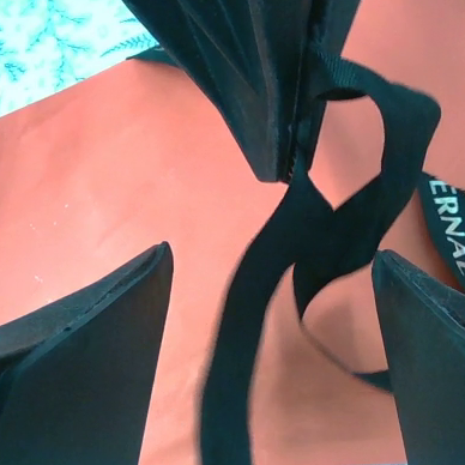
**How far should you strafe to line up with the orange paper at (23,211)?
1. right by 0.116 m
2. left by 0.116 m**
2

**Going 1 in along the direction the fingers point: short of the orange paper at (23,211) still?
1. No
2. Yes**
2

